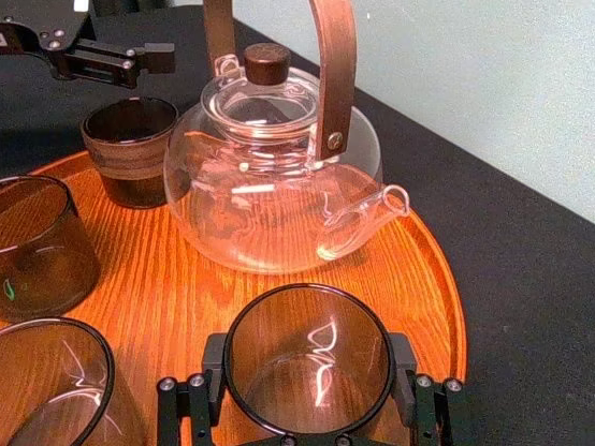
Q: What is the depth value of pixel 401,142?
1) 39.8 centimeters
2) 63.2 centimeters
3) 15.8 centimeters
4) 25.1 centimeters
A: 1
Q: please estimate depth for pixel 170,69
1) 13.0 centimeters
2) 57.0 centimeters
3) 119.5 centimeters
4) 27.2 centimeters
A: 4
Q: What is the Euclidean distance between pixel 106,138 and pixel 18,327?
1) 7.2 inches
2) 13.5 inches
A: 1
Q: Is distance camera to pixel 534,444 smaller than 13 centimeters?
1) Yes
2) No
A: 2
